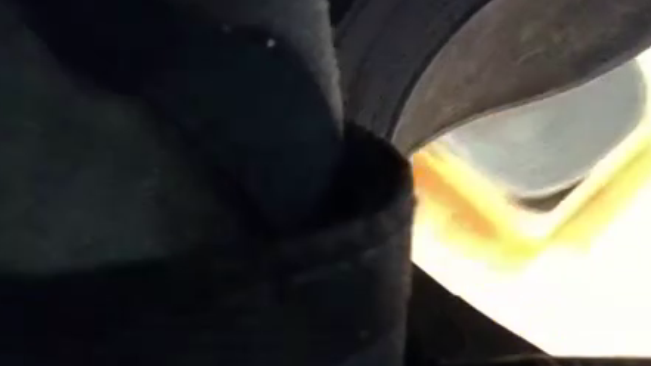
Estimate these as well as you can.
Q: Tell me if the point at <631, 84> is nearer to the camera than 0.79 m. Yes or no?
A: yes
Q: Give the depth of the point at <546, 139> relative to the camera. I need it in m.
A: The distance from the camera to the point at <546, 139> is 0.372 m.
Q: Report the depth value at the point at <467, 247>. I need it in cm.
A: Seen from the camera, the point at <467, 247> lies at a depth of 37.5 cm.
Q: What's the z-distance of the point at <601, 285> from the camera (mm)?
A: The point at <601, 285> has a depth from the camera of 338 mm.
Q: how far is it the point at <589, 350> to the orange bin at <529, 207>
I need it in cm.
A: The 3D distance between the point at <589, 350> and the orange bin at <529, 207> comes to 9.9 cm.
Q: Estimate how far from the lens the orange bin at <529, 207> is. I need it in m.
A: The orange bin at <529, 207> appears at a camera distance of 0.327 m.
